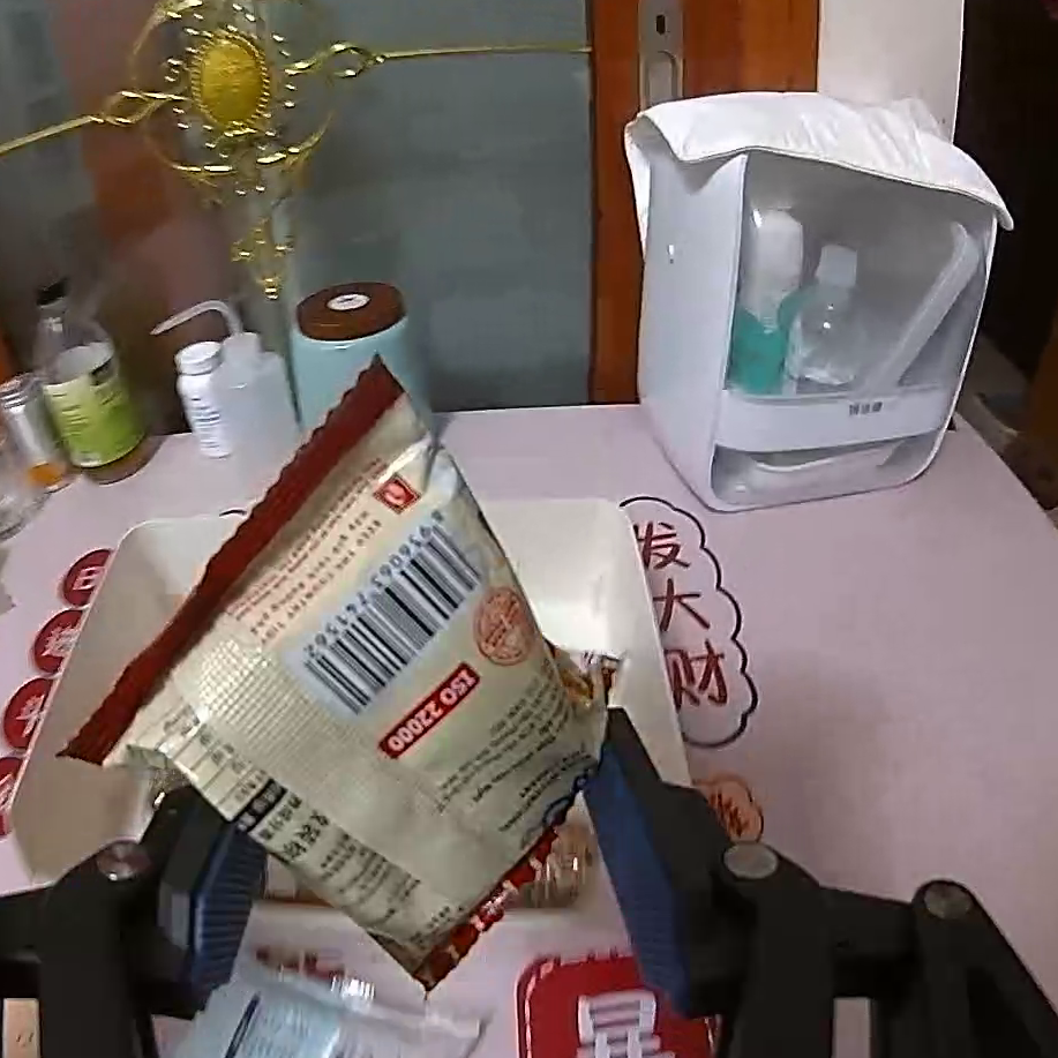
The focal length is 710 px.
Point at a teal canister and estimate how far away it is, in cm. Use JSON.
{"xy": [345, 325], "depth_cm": 50.8}
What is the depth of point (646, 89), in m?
0.46
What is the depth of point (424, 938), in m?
0.10
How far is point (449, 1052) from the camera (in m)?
0.24
